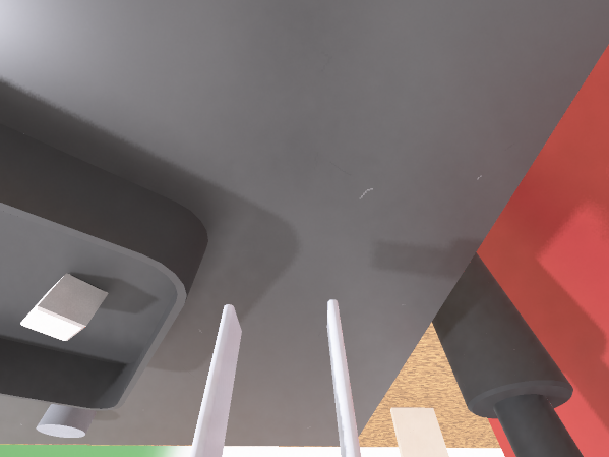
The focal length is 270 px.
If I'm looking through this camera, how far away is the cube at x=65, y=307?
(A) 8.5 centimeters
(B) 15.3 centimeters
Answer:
B
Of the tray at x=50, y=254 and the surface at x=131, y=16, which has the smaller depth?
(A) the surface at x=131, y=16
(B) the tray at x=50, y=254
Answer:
A
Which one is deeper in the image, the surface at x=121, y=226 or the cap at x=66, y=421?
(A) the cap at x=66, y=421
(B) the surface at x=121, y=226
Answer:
A
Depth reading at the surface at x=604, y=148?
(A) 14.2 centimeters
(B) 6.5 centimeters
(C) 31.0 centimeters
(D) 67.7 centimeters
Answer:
C
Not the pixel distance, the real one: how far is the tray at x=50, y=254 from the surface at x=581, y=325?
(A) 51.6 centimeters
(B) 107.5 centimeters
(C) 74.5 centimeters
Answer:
A
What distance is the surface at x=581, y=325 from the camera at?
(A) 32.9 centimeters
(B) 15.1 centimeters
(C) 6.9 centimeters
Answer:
A
